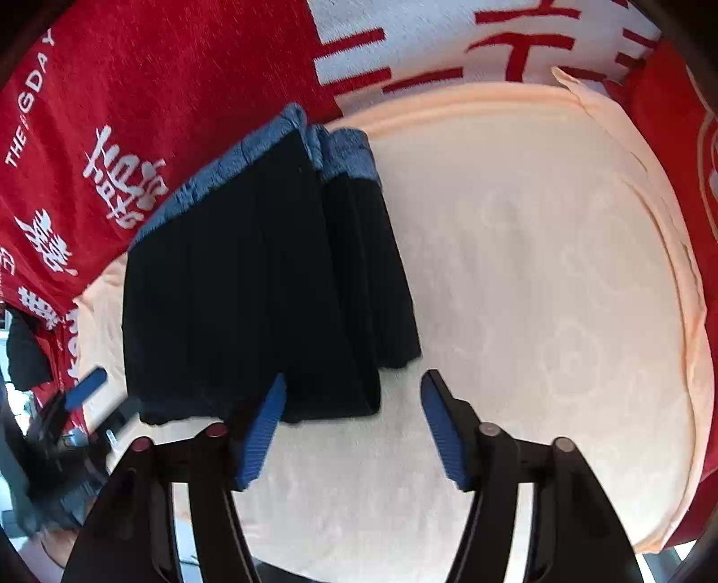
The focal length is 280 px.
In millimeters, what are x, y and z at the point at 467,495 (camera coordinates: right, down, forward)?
(73, 126, 139)

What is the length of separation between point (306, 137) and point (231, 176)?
0.058 meters

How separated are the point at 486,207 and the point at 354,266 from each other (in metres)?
0.100

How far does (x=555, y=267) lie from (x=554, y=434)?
0.105 meters

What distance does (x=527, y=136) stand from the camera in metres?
0.150

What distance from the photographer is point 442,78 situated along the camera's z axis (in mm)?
157

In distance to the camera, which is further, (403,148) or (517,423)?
(403,148)

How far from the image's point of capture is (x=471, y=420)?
0.079m

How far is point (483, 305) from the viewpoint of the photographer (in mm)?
154

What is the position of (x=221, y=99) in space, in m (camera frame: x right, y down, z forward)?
(-0.104, -0.158, 0.153)

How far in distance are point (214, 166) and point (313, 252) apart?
0.383ft

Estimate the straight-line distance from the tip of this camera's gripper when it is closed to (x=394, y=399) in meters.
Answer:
0.049

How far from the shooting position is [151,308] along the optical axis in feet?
0.581

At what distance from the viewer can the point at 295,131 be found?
0.455 feet

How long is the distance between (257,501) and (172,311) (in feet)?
0.600

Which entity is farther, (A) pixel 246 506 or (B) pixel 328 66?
(A) pixel 246 506

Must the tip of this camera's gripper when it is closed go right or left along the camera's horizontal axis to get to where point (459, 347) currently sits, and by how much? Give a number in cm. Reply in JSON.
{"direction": "right", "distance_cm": 6.1}

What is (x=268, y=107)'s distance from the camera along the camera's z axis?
173 mm

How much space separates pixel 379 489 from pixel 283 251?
16.6 centimetres

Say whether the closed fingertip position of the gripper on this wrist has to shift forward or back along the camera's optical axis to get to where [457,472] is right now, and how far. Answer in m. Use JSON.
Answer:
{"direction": "back", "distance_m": 0.063}

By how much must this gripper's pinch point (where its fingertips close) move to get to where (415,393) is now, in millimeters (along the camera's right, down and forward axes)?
(35, 18, 32)

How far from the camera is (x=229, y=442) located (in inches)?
2.70

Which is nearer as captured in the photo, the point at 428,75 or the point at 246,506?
the point at 428,75

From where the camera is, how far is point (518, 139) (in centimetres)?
15.2

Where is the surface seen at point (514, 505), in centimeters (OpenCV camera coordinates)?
(3.6, 4.6, 4.3)
